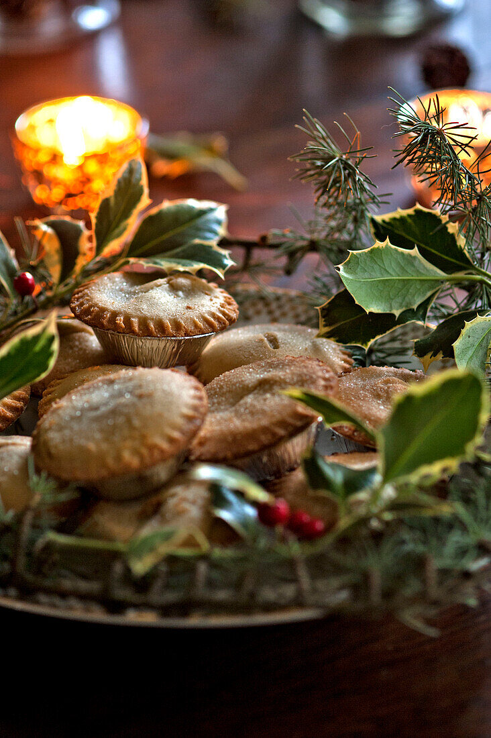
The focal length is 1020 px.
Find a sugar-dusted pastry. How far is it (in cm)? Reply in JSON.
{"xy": [121, 432], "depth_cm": 35.9}
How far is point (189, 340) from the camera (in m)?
0.432
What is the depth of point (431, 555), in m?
0.332
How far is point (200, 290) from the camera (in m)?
0.450
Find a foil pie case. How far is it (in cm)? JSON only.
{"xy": [152, 349], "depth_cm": 43.1}
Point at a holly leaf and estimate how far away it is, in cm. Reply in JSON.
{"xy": [361, 322], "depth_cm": 43.0}
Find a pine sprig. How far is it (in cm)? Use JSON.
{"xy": [339, 182], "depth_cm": 46.1}
